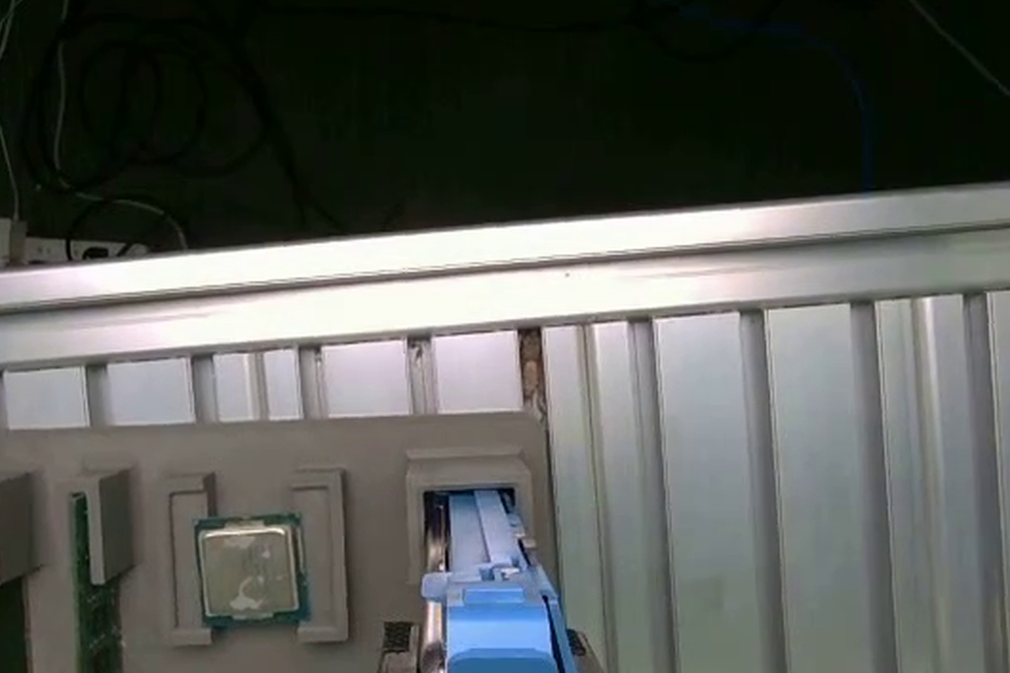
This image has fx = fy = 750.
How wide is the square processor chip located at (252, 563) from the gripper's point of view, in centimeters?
About 3.5 cm.
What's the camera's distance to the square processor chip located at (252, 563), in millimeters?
About 258 mm.
